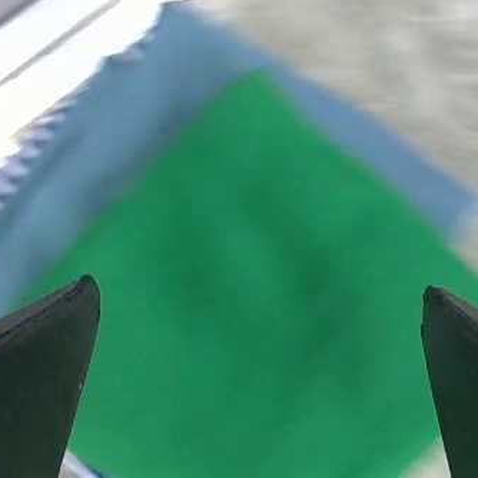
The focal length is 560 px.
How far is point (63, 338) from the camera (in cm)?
12.6
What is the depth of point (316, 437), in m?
0.28
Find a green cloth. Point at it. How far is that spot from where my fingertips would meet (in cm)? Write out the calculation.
Where the fingertips would meet: pixel (259, 296), depth ≈ 14.9 cm
Green cloth: pixel (256, 397), depth ≈ 27.7 cm
Forward = object depth - fingertip depth = 27.7 - 14.9 = 12.8 cm
Right of the fingertips ≈ -0.6 cm
Down from the fingertips ≈ 6.5 cm
Straight-line distance = sqrt(forward^2 + right^2 + down^2) = sqrt(12.8^2 + (-0.6)^2 + 6.5^2) = 14.4 cm
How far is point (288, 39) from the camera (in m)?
0.29
